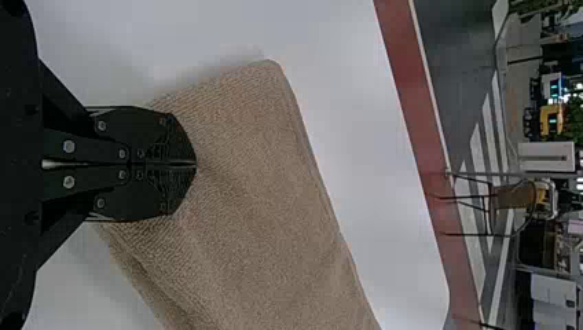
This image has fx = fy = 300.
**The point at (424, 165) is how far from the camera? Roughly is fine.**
265 centimetres.

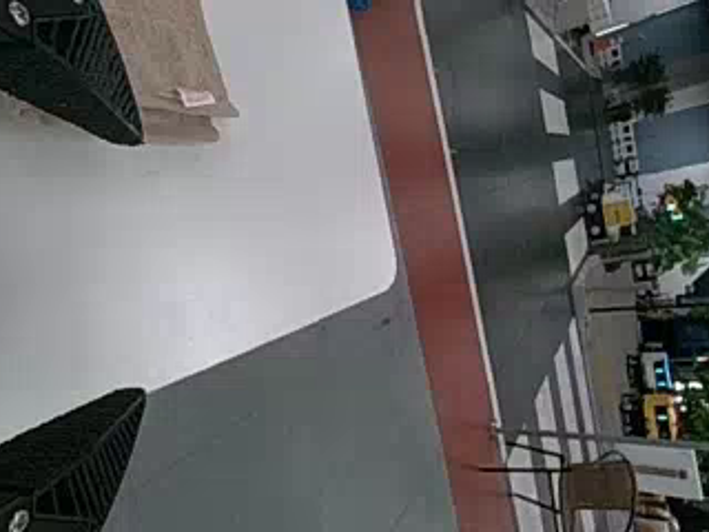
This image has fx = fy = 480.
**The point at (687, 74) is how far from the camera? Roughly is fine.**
1254 centimetres.

